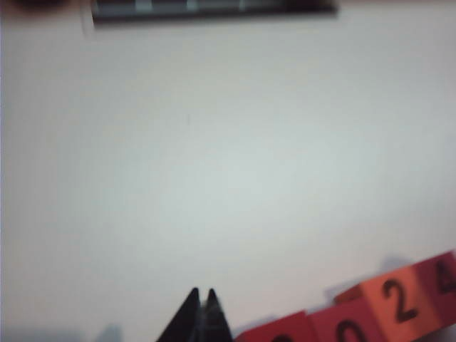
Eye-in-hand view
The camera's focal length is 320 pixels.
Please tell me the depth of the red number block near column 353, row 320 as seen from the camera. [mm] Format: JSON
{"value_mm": 233}

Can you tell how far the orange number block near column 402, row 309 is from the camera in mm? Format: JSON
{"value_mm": 242}

